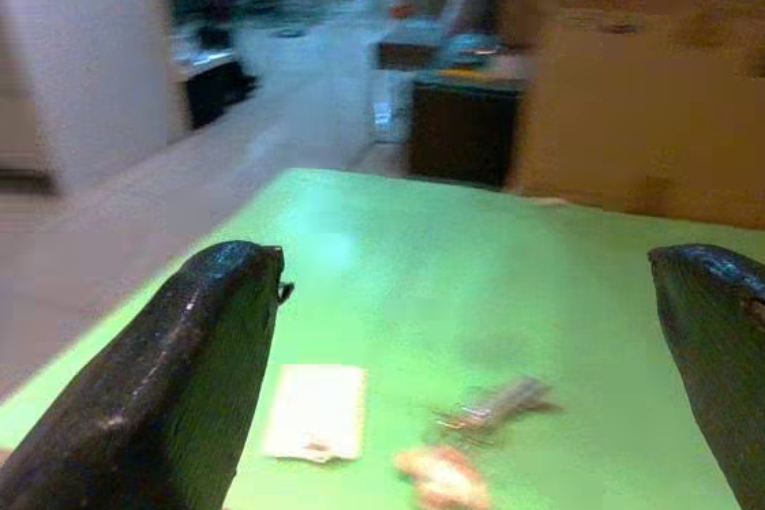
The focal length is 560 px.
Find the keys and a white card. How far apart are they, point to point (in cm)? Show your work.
Keys: pixel (488, 402), depth ≈ 37.6 cm
White card: pixel (317, 411), depth ≈ 37.1 cm
Offset in the image plane ≈ 11.5 cm
Depth offset = 37.6 - 37.1 = 0.5 cm
Straight-line distance = sqrt(offset in the image plane^2 + depth offset^2) = sqrt(11.5^2 + 0.5^2) = 11.5 cm
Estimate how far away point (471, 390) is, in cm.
39.9
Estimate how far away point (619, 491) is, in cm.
33.4
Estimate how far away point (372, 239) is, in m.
0.584
